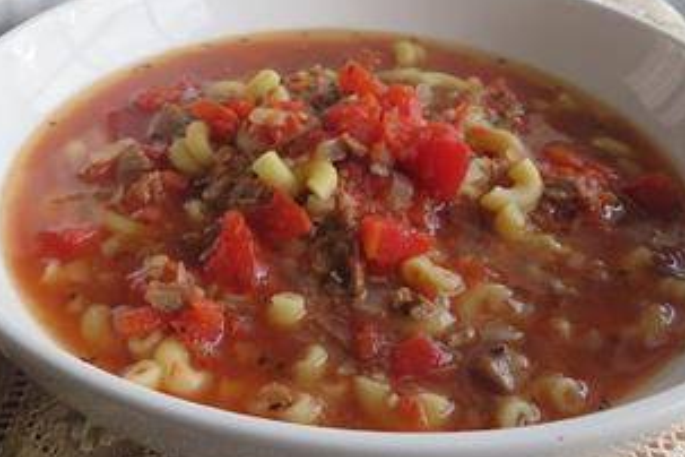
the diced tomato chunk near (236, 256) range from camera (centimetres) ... 28.7
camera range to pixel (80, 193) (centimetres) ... 31.6
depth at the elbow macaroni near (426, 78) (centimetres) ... 34.8
